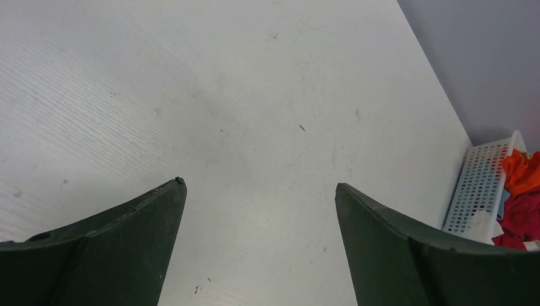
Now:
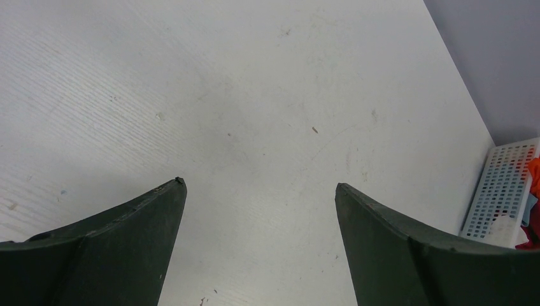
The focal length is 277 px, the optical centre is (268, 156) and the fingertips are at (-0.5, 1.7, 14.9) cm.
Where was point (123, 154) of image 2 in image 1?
[122, 147]
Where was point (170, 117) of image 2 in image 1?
[167, 113]
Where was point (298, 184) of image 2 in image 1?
[287, 178]
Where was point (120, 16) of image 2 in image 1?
[120, 19]
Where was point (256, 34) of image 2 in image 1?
[246, 37]
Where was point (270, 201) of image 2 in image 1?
[261, 194]
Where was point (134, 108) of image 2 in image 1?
[132, 103]
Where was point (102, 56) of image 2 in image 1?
[103, 55]
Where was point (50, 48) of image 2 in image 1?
[55, 46]
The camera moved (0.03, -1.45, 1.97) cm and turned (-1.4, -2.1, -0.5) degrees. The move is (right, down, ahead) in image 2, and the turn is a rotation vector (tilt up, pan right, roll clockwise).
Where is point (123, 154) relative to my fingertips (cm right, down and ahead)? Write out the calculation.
Same point in image 1: (122, 147)
Lens distortion: small
Without the rotation = (122, 147) rotated by (1.4, 2.1, 0.5) degrees = (135, 139)
Parallax in y = 139 − 154 = -15 px
Pixels from centre = 139 − 156 = -17 px
Depth = (focal length × move down − pixels from centre × move ahead) ÷ parallax = (277 × (-1.45) − (-17) × 1.97) ÷ (-15) = (-401.65 − (-33.49)) ÷ (-15) = -368.16 ÷ (-15) = 24.5 cm
Right of the camera ≈ -13.0 cm
Down from the camera ≈ -0.2 cm
From the fingertips = (right, down, depth) − fingertips = (-13.0, -0.2, 24.5) − (-0.5, 1.7, 14.9) = (-12.5, -1.9, 9.6) cm
Would closing now pinch that exact spot? no
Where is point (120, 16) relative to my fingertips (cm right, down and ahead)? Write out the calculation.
Same point in image 1: (120, 19)
Lens distortion: small
Without the rotation = (120, 19) rotated by (1.4, 2.1, 0.5) degrees = (132, 12)
Parallax in x = 132 − 120 = 12 px
Pixels from centre = 132 − 268 = -136 px
Depth = (focal length × move right − pixels from centre × move ahead) ÷ parallax = (277 × 0.03 − (-136) × 1.97) ÷ 12 = (8.31 − (-267.92)) ÷ 12 = 276.23 ÷ 12 = 23.0 cm
Right of the camera ≈ -12.5 cm
Down from the camera ≈ -11.8 cm
From the fingertips = (right, down, depth) − fingertips = (-12.5, -11.8, 23.0) − (-0.5, 1.7, 14.9) = (-12.0, -13.5, 8.1) cm
Would closing now pinch that exact spot? no
